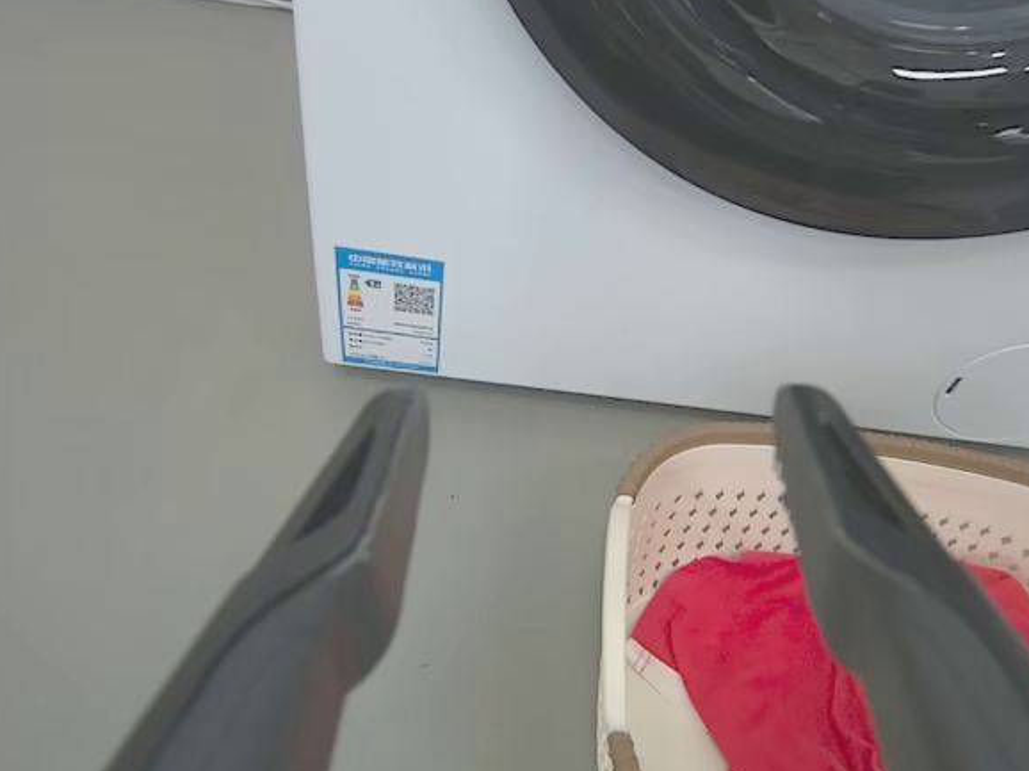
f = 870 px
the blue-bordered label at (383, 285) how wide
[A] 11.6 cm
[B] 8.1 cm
[B]
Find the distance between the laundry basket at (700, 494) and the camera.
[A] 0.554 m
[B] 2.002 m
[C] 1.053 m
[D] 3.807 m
[A]
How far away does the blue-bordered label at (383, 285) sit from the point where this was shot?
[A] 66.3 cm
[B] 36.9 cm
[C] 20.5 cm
[A]
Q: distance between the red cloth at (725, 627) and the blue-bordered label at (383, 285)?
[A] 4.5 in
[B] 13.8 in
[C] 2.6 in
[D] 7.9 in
[B]
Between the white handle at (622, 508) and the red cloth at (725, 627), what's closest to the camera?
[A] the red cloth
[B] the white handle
[B]
